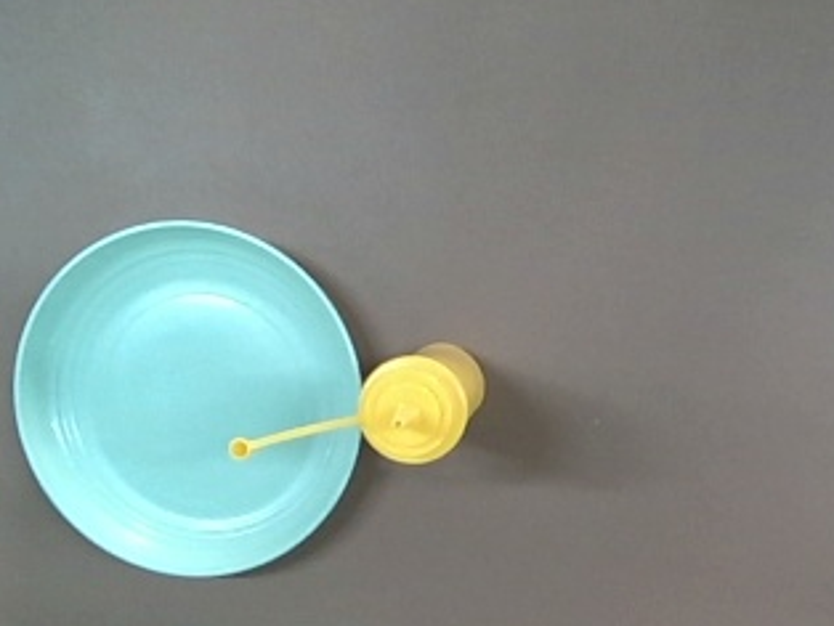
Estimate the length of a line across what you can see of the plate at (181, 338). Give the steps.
Physical span ≈ 19.8 cm
Edges: (187, 221), (187, 574)
Span in the image = 574 − 221 = 353 px
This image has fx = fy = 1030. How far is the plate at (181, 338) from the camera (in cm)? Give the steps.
Depth = focal length × physical span / span in the image = 1030 × 19.8 / 353 = 57.8 cm
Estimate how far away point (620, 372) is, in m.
0.582
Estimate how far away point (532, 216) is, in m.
0.572
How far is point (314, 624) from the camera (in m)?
0.613
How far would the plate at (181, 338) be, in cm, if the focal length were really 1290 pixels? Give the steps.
Depth = focal length × physical span / span in the image = 1290 × 19.8 / 353 = 72.4 cm
